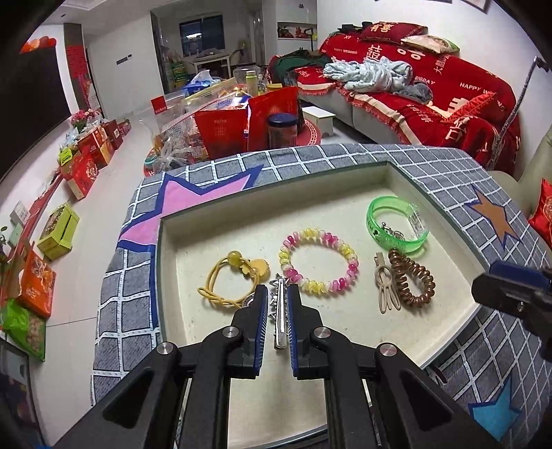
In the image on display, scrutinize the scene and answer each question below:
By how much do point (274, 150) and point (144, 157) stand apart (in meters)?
1.889

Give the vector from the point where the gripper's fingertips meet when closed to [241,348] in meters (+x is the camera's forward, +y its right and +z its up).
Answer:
(-0.062, -0.013, -0.006)

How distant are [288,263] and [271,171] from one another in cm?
16.4

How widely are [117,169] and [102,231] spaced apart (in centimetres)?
87.1

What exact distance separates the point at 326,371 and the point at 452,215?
0.990 feet

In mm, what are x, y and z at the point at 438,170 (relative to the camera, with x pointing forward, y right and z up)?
(310, 307, 128)

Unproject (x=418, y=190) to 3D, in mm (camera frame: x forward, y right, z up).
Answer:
(217, 172, 56)

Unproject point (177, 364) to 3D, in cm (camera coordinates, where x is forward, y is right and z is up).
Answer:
(5.8, -3.5, -4.4)

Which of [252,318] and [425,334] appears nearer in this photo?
[252,318]

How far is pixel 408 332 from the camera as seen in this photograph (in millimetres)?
143

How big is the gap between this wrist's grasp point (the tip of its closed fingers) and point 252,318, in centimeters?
4.7

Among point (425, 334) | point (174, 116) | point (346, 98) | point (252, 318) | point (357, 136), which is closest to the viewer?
point (252, 318)

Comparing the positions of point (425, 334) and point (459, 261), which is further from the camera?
point (459, 261)

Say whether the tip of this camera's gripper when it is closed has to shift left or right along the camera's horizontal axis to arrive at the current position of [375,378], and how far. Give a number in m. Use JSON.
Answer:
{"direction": "right", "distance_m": 0.033}

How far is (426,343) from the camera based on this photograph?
0.134 metres

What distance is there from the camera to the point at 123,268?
0.197 metres

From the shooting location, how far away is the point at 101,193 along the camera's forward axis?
1302 mm

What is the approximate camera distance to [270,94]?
22.87 inches

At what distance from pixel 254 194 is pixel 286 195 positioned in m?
0.035

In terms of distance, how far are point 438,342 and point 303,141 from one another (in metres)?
0.787

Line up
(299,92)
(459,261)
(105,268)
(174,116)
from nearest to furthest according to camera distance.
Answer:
1. (459,261)
2. (174,116)
3. (105,268)
4. (299,92)

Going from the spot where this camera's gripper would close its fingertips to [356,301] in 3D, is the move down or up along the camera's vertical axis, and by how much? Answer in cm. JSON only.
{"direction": "down", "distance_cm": 1.9}

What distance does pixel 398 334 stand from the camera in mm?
143

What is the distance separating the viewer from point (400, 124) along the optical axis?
0.907 m

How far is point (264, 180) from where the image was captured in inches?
11.23

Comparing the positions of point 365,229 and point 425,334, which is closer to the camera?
point 425,334

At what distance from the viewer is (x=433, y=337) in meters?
0.136
